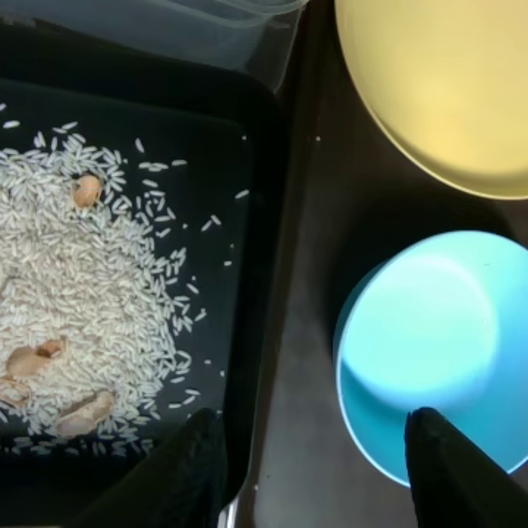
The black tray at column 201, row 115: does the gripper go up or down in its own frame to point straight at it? In the end effector's frame, pointing straight at the black tray at column 201, row 115 requires the gripper to move up.
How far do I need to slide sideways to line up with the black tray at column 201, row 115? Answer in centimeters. Roughly 5.1 centimeters left for the black tray at column 201, row 115.
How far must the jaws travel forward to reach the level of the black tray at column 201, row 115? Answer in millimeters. 160 millimeters in the pointing direction.
